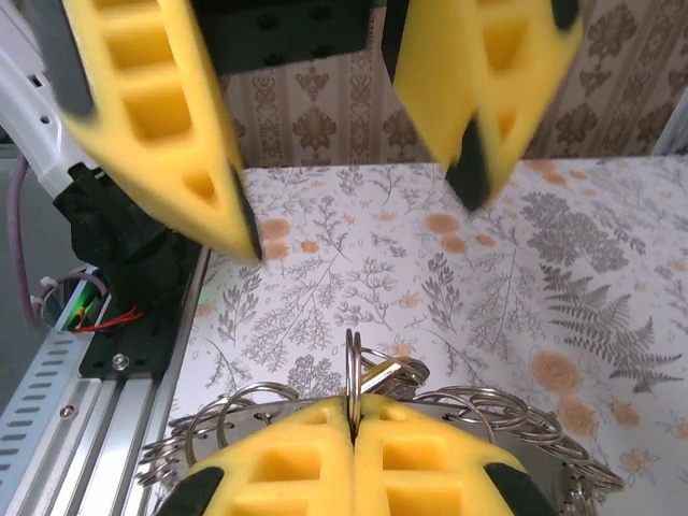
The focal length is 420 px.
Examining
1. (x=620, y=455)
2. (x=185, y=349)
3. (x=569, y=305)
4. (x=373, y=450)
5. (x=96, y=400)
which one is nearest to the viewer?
(x=373, y=450)

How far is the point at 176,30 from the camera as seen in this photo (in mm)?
74

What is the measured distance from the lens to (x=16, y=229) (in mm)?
298

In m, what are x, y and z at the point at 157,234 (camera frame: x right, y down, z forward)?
(-0.165, -0.020, 0.364)

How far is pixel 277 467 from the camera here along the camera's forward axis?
0.07 meters

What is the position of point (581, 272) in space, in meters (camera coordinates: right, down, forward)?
(0.251, 0.016, 0.448)

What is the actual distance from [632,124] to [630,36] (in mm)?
149

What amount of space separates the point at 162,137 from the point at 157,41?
0.02 metres

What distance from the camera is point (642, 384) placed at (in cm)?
34.8

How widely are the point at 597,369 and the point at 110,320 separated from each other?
0.44 metres

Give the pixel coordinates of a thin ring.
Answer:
[352, 360]

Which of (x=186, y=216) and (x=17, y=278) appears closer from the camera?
(x=186, y=216)

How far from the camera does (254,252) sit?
80 mm

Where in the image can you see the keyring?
[570, 454]

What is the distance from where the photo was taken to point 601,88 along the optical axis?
2.110 feet

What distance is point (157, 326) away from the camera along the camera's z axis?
38.6cm

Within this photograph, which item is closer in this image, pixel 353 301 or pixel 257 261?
pixel 257 261

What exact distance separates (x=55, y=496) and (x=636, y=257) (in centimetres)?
57.9

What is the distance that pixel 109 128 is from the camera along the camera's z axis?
0.07 metres
